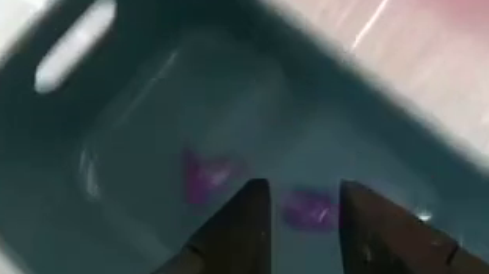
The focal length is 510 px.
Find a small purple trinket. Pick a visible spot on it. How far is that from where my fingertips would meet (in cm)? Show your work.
Where the fingertips would meet: pixel (307, 203), depth ≈ 11.0 cm
Small purple trinket: pixel (309, 209), depth ≈ 18.1 cm
Ahead = object depth − fingertip depth = 18.1 − 11.0 = 7.1 cm
Right of the fingertips ≈ 0.8 cm
Down from the fingertips ≈ 1.5 cm
Total distance = √(ahead² + right² + down²) = √(7.1² + 0.8² + 1.5²) = 7.3 cm
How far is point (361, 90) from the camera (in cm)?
15.9
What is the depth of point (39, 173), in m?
0.16
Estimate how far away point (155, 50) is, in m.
0.19
